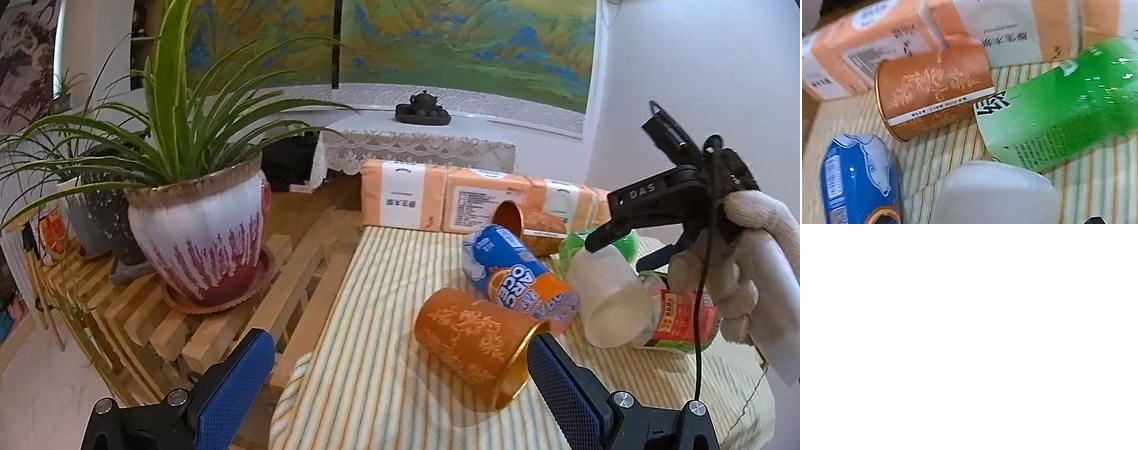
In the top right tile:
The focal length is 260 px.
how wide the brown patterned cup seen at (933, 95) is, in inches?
2.3
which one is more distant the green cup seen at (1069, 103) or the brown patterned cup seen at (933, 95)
brown patterned cup
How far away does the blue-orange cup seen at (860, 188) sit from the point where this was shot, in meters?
0.168
